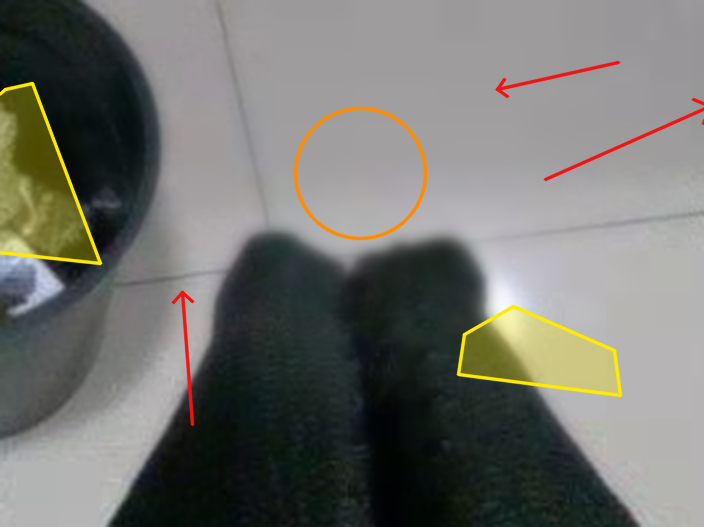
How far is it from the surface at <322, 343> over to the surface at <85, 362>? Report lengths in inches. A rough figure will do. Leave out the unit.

27

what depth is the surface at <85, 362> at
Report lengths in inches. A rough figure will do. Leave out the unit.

29

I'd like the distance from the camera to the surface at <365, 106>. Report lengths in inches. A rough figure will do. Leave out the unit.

36

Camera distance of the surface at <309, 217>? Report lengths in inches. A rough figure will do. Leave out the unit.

34

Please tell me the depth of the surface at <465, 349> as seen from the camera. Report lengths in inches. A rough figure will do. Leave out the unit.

3

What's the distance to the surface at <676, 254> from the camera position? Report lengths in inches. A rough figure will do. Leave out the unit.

37

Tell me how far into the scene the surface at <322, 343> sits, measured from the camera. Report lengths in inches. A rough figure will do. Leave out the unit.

3

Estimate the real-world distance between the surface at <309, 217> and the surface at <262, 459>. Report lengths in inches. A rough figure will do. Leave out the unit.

32

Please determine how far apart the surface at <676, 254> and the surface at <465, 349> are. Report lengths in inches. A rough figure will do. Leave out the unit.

36

